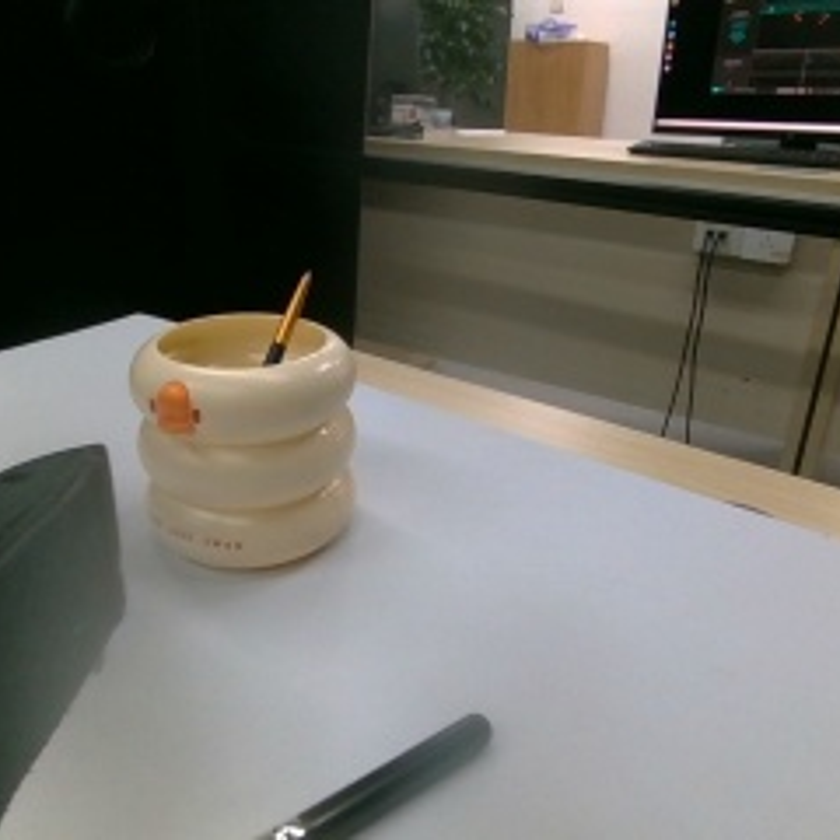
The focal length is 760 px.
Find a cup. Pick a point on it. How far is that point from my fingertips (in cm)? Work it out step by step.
Where the fingertips would meet: at (483, 463), depth ≈ 11.2 cm
Cup: at (246, 442), depth ≈ 32.3 cm
Ahead = object depth − fingertip depth = 32.3 − 11.2 = 21.1 cm
Right of the fingertips ≈ -8.4 cm
Down from the fingertips ≈ 0.4 cm
Distance = √(ahead² + right² + down²) = √(21.1² + (-8.4)² + 0.4²) = 22.7 cm
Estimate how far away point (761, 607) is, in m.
0.338
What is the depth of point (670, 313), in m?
1.498
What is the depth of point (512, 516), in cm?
40.4
